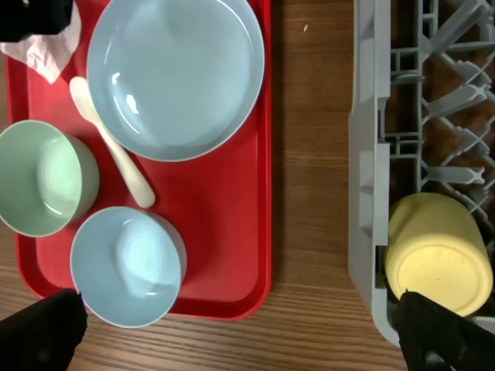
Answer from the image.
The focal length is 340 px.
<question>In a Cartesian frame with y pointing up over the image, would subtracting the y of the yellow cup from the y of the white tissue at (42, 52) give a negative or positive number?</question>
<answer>Positive</answer>
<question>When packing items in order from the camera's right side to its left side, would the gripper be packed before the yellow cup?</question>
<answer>No</answer>
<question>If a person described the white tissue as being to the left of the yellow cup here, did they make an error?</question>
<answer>No</answer>
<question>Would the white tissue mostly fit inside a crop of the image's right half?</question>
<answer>No</answer>
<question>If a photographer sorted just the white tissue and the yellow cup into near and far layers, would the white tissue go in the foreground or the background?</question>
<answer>The background</answer>
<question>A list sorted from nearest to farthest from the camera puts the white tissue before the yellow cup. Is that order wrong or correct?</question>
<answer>Wrong</answer>
